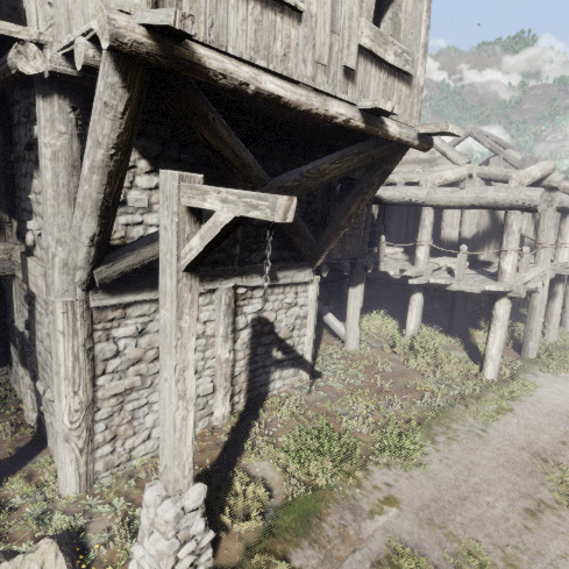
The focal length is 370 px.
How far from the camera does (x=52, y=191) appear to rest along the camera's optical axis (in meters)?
4.94

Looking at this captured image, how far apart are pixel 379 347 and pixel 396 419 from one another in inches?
145

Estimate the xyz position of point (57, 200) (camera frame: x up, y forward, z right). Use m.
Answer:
(1.05, 4.96, -2.87)

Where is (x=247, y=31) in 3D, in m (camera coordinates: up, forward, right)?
(2.57, 3.97, -0.37)

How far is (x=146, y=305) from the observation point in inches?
237

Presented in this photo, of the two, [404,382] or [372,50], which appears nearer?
[372,50]

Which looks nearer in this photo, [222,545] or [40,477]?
[222,545]

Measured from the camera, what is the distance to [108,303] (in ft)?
18.3

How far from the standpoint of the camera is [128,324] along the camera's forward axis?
5900 millimetres

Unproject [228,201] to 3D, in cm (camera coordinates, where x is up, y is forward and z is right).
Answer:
(66, 306, -44)

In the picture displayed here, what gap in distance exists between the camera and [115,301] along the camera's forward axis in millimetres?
5635

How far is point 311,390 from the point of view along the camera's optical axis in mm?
8656

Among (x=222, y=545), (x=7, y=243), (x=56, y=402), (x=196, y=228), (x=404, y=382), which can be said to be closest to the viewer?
(x=196, y=228)

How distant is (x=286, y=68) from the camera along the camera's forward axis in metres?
4.36

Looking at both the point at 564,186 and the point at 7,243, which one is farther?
the point at 564,186

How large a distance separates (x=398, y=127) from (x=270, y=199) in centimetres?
402

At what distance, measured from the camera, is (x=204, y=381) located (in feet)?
23.2

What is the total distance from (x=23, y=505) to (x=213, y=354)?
11.7 feet

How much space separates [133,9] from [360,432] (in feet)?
23.3

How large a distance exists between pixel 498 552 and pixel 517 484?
58.8 inches

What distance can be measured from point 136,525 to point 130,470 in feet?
3.77

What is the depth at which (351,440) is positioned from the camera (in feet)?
21.1

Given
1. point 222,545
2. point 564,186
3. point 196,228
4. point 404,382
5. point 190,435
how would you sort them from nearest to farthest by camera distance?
1. point 196,228
2. point 190,435
3. point 222,545
4. point 404,382
5. point 564,186
